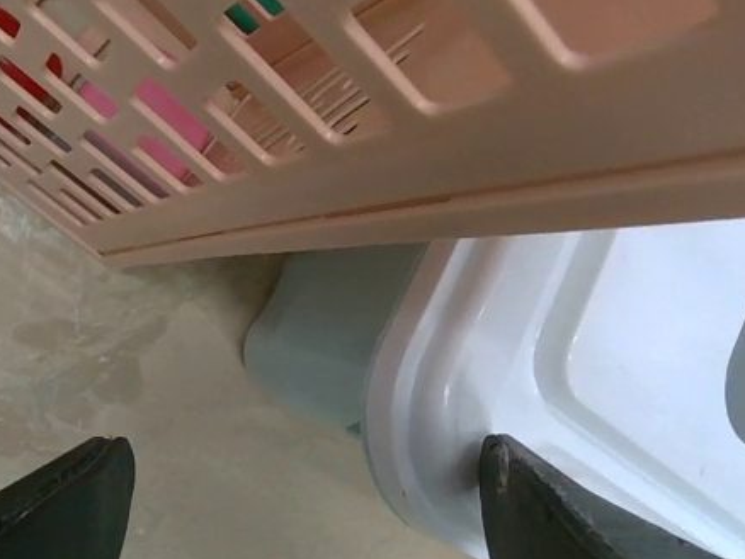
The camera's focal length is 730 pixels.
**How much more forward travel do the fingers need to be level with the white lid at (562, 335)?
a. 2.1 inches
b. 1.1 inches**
b

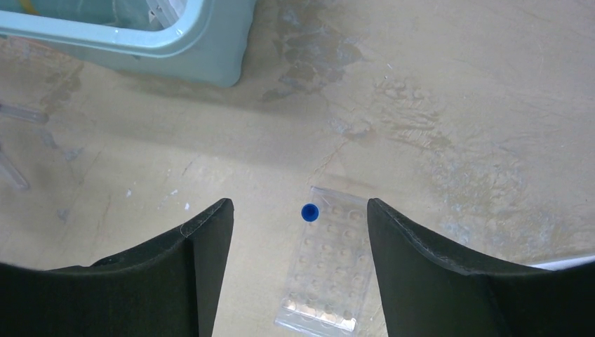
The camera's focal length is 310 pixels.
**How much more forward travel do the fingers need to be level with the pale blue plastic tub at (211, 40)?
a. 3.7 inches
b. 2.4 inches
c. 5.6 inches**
c

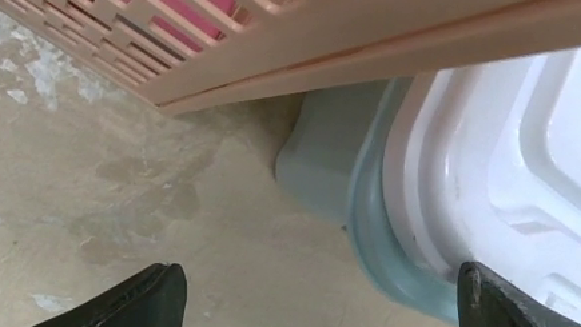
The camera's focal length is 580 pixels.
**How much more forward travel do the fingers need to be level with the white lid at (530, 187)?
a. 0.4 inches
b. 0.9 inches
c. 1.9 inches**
b

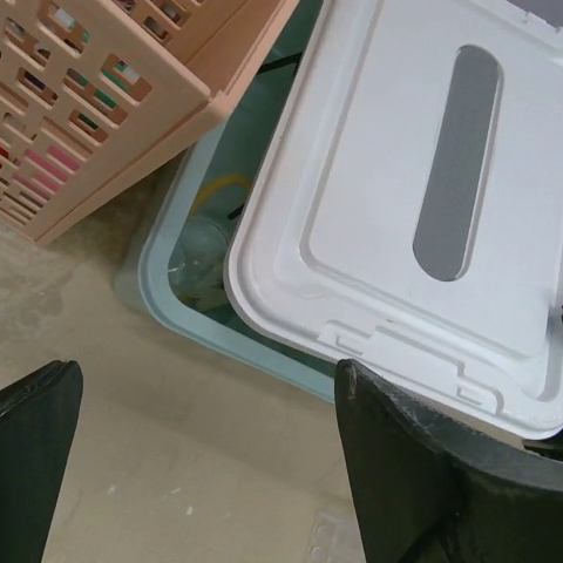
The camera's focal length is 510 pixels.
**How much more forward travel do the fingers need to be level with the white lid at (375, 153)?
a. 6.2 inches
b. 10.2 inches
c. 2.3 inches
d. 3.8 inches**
a

